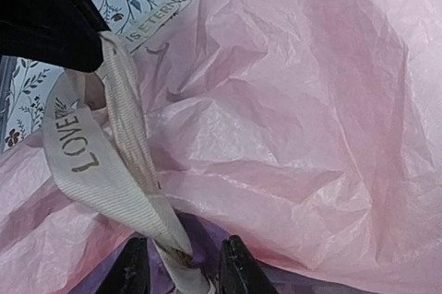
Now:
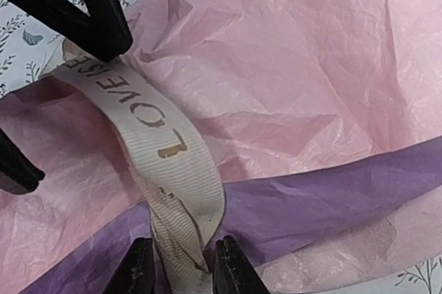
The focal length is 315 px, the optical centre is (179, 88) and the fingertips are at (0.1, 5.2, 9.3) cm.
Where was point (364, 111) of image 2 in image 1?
[370, 171]
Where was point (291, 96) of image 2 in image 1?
[303, 148]
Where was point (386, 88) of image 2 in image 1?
[392, 152]
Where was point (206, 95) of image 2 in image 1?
[224, 139]
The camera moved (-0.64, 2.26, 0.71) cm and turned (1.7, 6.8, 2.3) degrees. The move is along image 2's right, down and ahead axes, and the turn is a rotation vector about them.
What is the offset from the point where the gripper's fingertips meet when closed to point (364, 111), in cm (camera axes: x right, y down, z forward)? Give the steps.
Same point in image 1: (370, 171)
Lens distortion: too large to triangulate
Depth ≈ 10.7 cm
Right of the camera ≈ 7.1 cm
Down from the camera ≈ 0.9 cm
Offset = (right, down, depth) − fingertips = (7.1, 0.9, 10.7) − (0.1, 5.2, 9.3) = (7.0, -4.3, 1.4) cm
Would closing now pinch that exact spot? no
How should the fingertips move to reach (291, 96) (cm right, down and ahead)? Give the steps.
Same point in image 1: (303, 148)
Lens distortion: large, but it mostly cancels out here
With the camera's turn undone = (303, 148) rotated by (-1.7, -6.8, -2.3) degrees = (265, 151)
Disparity in y = 151 − 96 = 55 px
Pixels from centre = 151 − 88 = 63 px
Depth = (focal length × move down − pixels from centre × move ahead) ÷ disparity = (315 × 2.26 − 63 × 0.71) ÷ 55 = (711.9 − 44.73) ÷ 55 = 667.17 ÷ 55 = 12.1 cm
Right of the camera ≈ 4.5 cm
Down from the camera ≈ 0.3 cm
Offset = (right, down, depth) − fingertips = (4.5, 0.3, 12.1) − (0.1, 5.2, 9.3) = (4.4, -4.9, 2.8) cm
Would closing now pinch that exact spot? no
